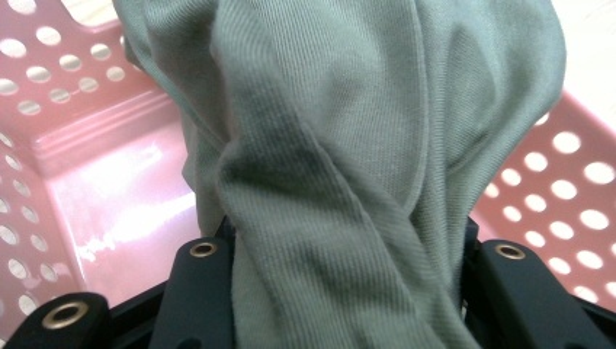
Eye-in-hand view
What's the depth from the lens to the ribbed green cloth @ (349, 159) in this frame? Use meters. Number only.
0.063
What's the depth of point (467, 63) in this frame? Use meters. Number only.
0.075
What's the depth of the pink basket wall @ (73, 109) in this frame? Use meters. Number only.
0.177
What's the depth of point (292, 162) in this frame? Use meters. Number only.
0.060
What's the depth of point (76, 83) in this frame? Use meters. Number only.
0.167
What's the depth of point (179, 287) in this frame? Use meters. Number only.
0.061
